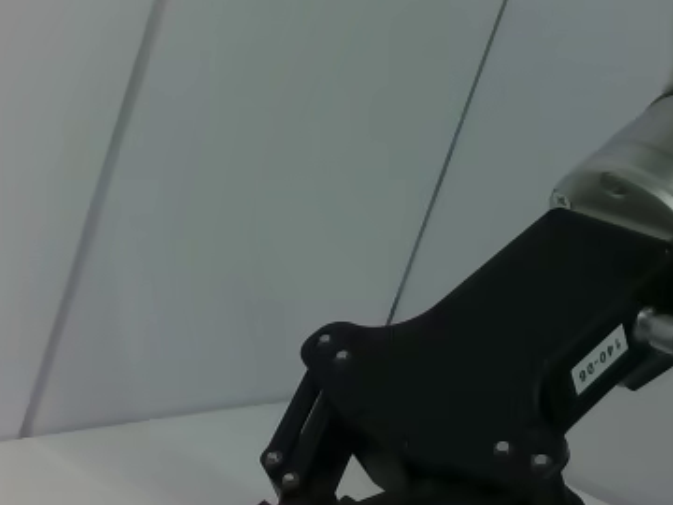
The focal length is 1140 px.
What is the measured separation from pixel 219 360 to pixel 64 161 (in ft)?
0.735

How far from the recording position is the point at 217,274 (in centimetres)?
69.2

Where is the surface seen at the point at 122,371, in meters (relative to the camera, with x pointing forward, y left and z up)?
(0.646, 0.122, -0.068)

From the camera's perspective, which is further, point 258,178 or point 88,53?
point 258,178

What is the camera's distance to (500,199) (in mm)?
893

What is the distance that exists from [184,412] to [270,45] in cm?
23.7

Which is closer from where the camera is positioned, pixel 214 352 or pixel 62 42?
pixel 62 42

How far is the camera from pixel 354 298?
0.863m

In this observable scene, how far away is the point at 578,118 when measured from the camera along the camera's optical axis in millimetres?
866

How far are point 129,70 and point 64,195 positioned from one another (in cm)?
7.1

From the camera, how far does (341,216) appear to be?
0.798 meters

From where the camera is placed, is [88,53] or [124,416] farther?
[124,416]

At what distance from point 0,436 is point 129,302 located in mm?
102

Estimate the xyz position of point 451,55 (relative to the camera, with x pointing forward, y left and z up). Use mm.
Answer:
(850, -85, 147)

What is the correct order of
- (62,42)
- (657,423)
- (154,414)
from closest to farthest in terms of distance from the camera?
(62,42) < (154,414) < (657,423)

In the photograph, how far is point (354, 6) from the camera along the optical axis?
2.343 feet

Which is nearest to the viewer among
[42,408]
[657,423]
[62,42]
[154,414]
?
[62,42]

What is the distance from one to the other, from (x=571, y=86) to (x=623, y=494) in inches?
11.91

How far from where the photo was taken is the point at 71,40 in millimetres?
521

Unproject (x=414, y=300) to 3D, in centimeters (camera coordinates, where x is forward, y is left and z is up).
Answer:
(92.4, -6.2, -3.8)

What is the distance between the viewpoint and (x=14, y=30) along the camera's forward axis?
49.0 cm

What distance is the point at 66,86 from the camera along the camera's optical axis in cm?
52.9

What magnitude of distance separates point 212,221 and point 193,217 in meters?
0.020
